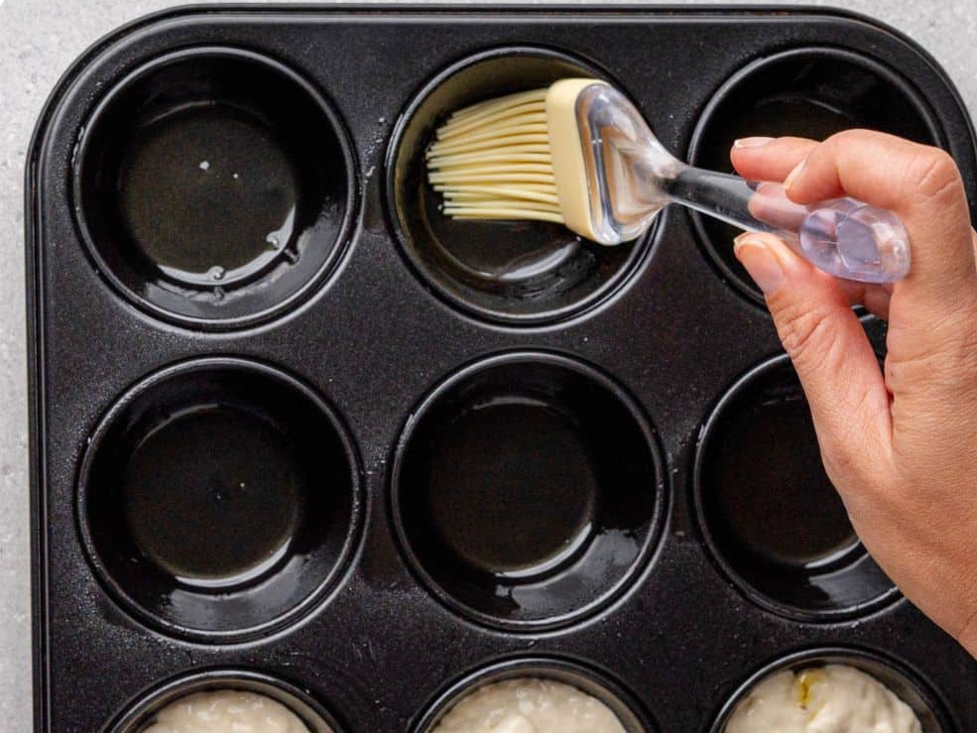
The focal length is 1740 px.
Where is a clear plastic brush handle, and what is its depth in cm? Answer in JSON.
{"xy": [802, 225], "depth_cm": 37.8}
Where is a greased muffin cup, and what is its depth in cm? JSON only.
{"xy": [218, 498], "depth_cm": 48.6}
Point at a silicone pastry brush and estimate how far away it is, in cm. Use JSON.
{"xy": [633, 179], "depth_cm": 44.8}
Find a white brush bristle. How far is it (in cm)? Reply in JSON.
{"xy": [497, 161], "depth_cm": 47.9}
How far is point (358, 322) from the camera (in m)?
0.47
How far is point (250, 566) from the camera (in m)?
0.49
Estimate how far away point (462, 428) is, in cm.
49.4
